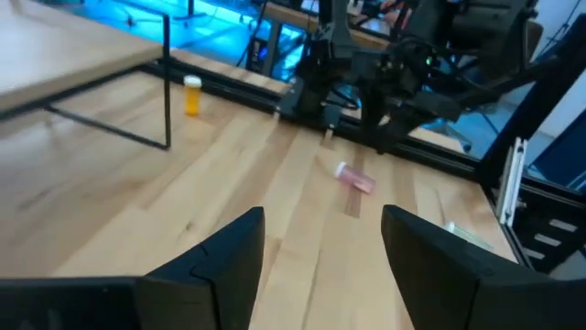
If the gripper needs to reach the white cap seen at (192, 81), does it go left or right from the camera's viewpoint?
Left.
As seen from the camera, a string stretched from the small pink bottle seen at (349, 175) to the gripper would run in which direction, left or right?
Left.
If the small pink bottle seen at (349, 175) were nudged slightly to the right from the camera's view, would the small pink bottle seen at (349, 175) and the white cap seen at (192, 81) end up further apart or closer together?
Further apart.
